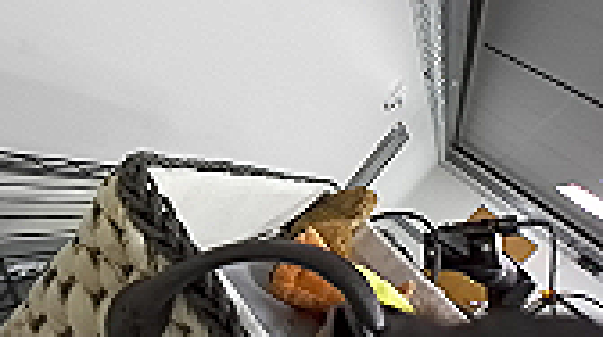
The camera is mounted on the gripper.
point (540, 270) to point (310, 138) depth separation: 2356 millimeters
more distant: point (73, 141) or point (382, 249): point (73, 141)
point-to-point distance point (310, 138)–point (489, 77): 1715 millimeters
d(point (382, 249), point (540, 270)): 4106 millimeters
